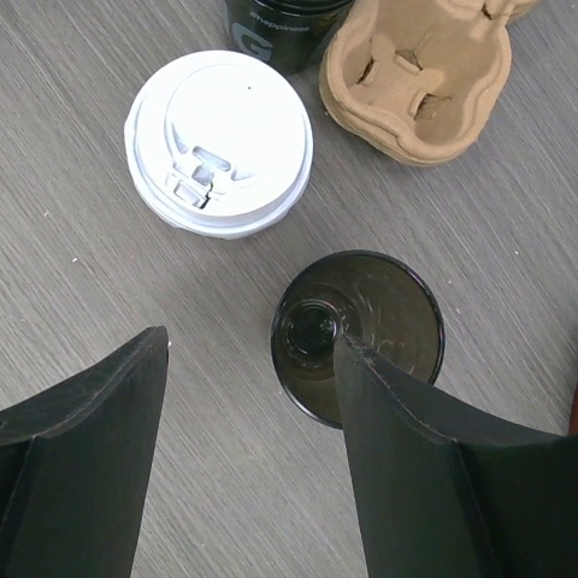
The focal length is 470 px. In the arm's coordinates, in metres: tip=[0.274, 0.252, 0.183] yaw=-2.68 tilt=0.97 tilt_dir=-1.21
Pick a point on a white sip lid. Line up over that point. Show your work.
White sip lid: pixel (219, 141)
Where the gripper would land: (217, 337)
Offset right in the image ~ -0.006 m
Offset up in the image ~ 0.093 m
Image right, in the arm's axes = (cos(yaw), sin(yaw)) = (cos(-2.68), sin(-2.68)) = (-0.895, -0.445)
Image up, in the arm's axes = (-sin(yaw), cos(yaw)) = (0.445, -0.895)
Move = offset right * image right + offset up * image up = -0.006 * (-0.895, -0.445) + 0.093 * (0.445, -0.895) = (0.047, -0.081) m
Target = tip + move = (0.274, 0.252) + (0.047, -0.081) = (0.321, 0.171) m
Length of the move = sqrt(0.047**2 + (-0.081)**2) = 0.094 m
Already lined up (within 0.02 m)? 0.094 >= 0.02, so no
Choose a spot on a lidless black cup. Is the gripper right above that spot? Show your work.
Lidless black cup: pixel (285, 35)
Where the gripper would land: (217, 337)
Offset right in the image ~ 0.032 m
Offset up in the image ~ 0.168 m
Image right, in the arm's axes = (cos(yaw), sin(yaw)) = (cos(-2.68), sin(-2.68)) = (-0.895, -0.445)
Image up, in the arm's axes = (-sin(yaw), cos(yaw)) = (0.445, -0.895)
Move = offset right * image right + offset up * image up = 0.032 * (-0.895, -0.445) + 0.168 * (0.445, -0.895) = (0.046, -0.165) m
Target = tip + move = (0.274, 0.252) + (0.046, -0.165) = (0.320, 0.087) m
Length of the move = sqrt(0.046**2 + (-0.165)**2) = 0.171 m
Lined up (within 0.02 m)? 0.171 >= 0.02, so no
